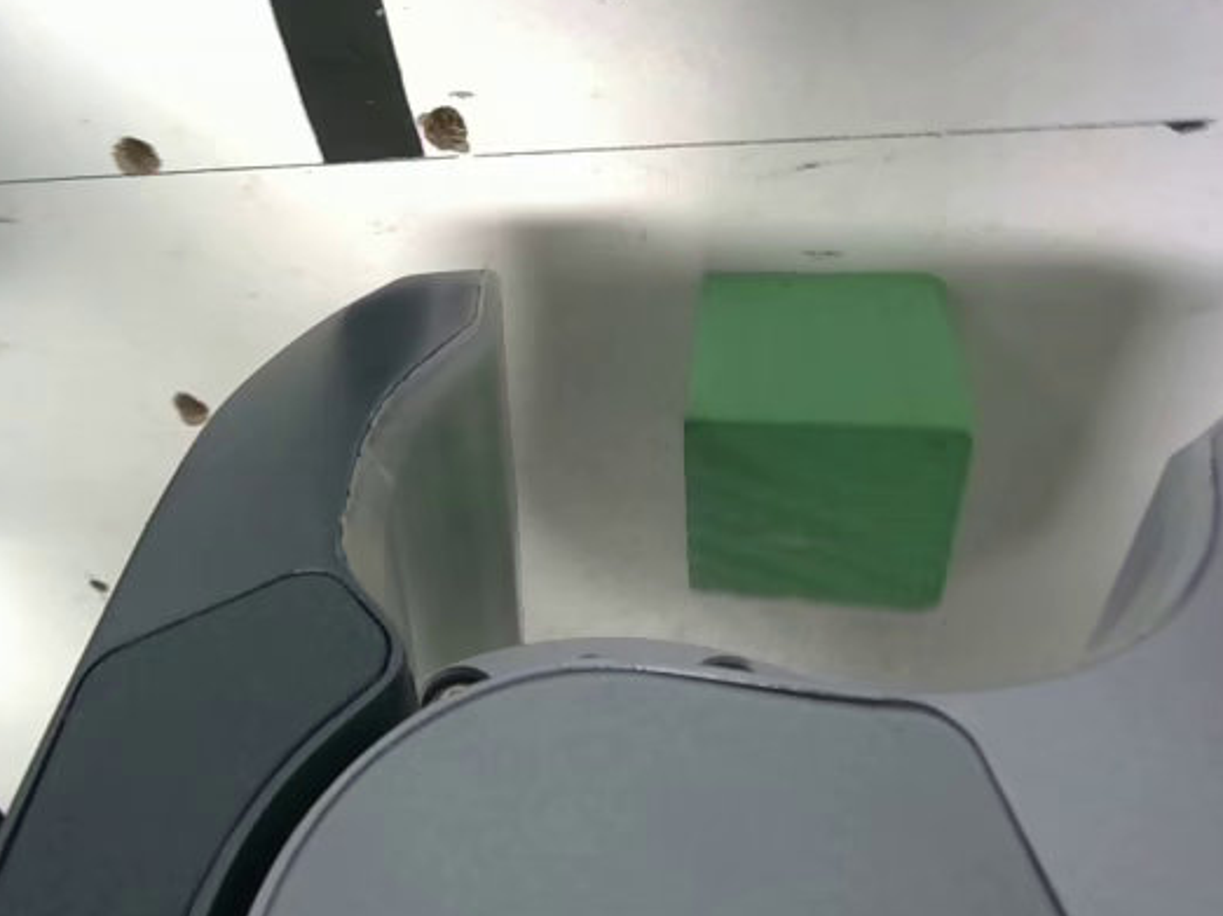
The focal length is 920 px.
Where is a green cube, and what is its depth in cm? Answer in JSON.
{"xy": [828, 432], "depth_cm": 12.9}
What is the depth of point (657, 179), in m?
0.154
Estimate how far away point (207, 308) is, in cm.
19.9
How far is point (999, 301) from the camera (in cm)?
15.2
